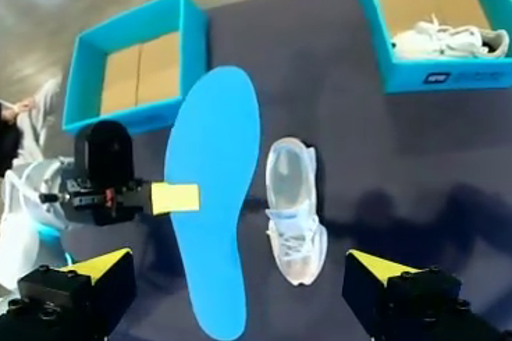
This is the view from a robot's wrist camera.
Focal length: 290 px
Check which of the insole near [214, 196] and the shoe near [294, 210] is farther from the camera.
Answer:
The shoe, it's more distant.
